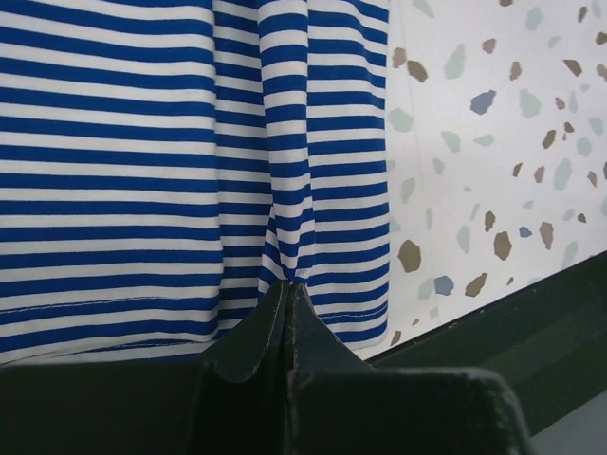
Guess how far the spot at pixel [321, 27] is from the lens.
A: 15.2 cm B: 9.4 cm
A

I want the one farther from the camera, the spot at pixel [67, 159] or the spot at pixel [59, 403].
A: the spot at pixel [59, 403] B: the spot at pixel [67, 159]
B

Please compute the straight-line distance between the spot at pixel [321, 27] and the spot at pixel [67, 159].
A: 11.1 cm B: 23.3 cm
A

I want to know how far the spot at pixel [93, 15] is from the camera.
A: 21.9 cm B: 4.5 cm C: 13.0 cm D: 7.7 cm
C

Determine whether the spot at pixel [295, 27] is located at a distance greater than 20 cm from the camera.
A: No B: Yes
A

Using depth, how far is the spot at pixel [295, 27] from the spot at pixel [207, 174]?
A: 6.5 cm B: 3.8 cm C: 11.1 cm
A

